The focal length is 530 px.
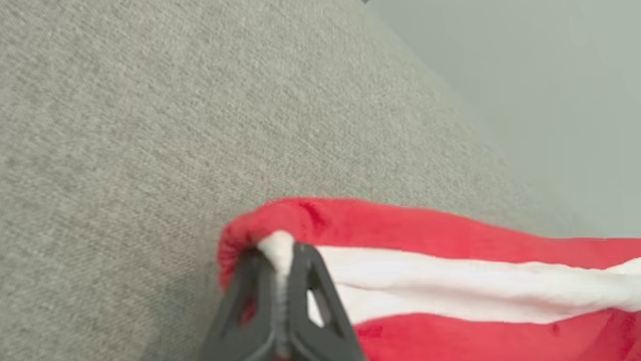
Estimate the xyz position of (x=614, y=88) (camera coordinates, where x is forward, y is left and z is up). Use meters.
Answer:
(0.699, -0.363, 0.113)

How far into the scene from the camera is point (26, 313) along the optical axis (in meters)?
0.096

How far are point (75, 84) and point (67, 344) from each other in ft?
0.216

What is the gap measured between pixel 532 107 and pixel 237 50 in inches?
24.74

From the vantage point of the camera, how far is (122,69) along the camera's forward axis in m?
0.143

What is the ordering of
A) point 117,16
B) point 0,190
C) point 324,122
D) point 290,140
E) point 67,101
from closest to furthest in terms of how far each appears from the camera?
point 0,190 < point 67,101 < point 117,16 < point 290,140 < point 324,122

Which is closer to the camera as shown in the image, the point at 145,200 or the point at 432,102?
the point at 145,200

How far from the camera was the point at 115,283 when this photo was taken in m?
0.112

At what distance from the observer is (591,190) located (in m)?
0.836

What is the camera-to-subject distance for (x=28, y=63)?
0.400ft

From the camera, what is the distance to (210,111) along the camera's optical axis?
6.27 inches

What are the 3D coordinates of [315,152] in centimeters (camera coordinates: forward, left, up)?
(18.9, 0.2, 1.0)

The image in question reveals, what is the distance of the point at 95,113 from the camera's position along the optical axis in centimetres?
13.0

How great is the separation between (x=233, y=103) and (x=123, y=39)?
0.126 feet

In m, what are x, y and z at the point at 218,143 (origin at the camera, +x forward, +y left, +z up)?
(0.156, 0.030, 0.011)

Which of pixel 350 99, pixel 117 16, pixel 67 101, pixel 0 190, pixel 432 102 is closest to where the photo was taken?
pixel 0 190

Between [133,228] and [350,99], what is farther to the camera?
[350,99]

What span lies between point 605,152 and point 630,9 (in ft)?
0.732

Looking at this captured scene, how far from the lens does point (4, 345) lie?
0.299ft

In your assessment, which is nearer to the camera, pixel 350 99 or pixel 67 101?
pixel 67 101

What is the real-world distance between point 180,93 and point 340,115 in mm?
78

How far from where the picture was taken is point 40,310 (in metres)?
0.098

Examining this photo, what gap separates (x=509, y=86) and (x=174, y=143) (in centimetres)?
63.9
